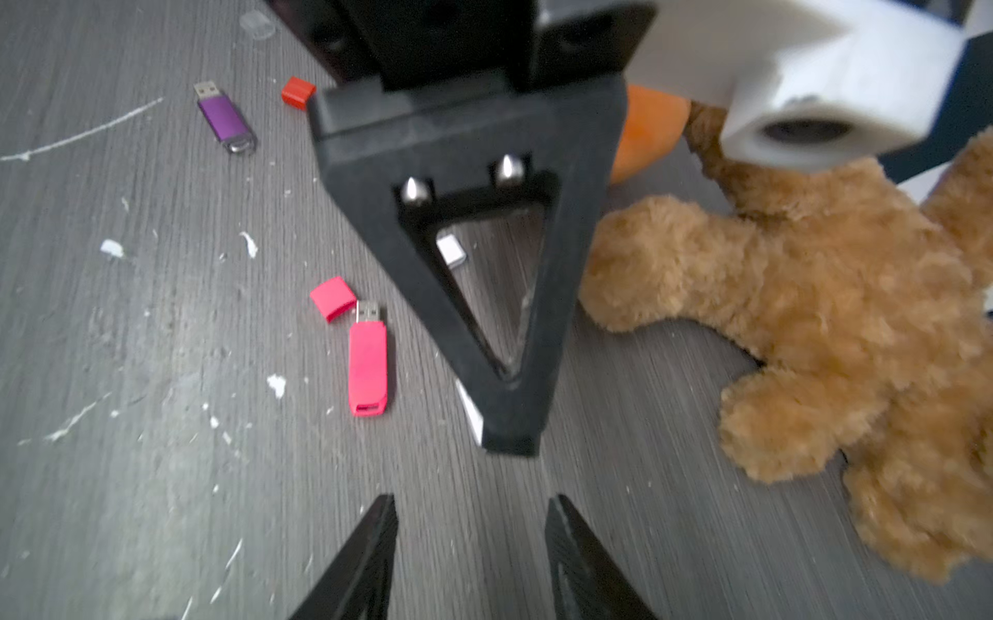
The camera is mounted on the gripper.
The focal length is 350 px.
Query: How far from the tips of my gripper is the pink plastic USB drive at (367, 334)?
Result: Around 10.8 centimeters to the pink plastic USB drive at (367, 334).
